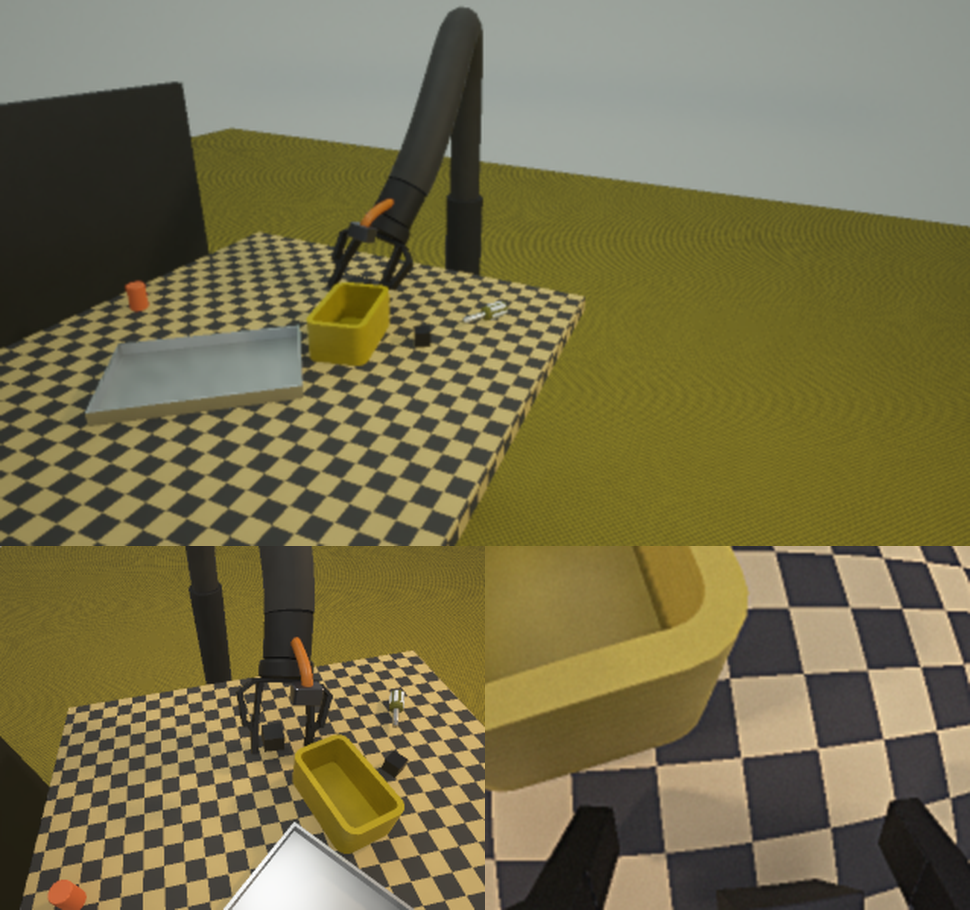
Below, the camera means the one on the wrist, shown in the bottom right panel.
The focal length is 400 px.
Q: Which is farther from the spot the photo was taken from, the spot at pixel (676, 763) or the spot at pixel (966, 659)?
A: the spot at pixel (966, 659)
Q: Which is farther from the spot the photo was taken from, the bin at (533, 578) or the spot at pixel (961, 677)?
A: the spot at pixel (961, 677)
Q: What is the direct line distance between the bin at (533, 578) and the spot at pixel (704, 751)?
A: 8.5 centimetres
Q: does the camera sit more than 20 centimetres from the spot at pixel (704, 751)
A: no
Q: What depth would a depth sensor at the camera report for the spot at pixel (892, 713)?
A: 13.8 centimetres
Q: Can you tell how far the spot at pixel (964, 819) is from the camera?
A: 13.3 centimetres
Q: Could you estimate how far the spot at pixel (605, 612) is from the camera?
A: 12.3 centimetres
